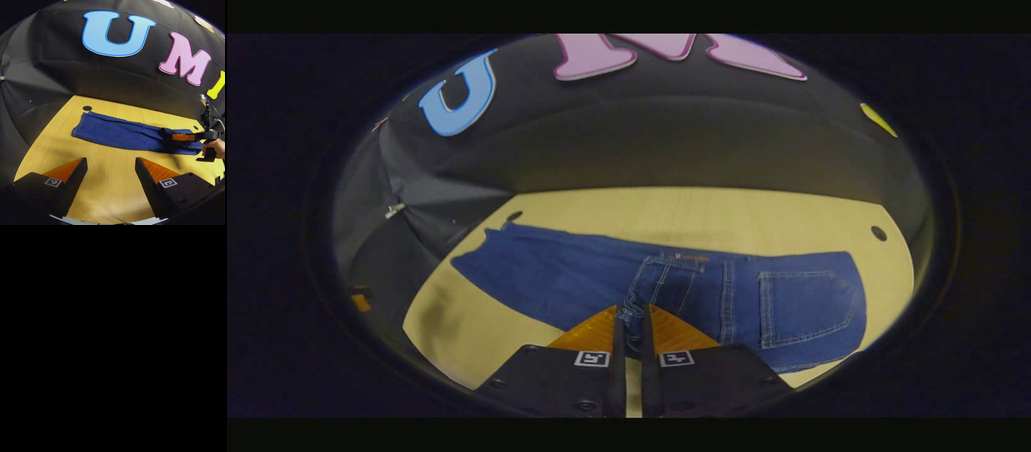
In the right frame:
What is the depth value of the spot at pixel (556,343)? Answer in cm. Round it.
approximately 8 cm

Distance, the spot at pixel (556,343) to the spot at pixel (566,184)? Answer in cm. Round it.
approximately 44 cm

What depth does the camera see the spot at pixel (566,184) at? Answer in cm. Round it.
approximately 44 cm

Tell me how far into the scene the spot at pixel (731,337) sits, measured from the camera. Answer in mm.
approximately 137 mm

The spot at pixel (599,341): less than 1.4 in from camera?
no

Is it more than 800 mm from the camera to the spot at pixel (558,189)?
no

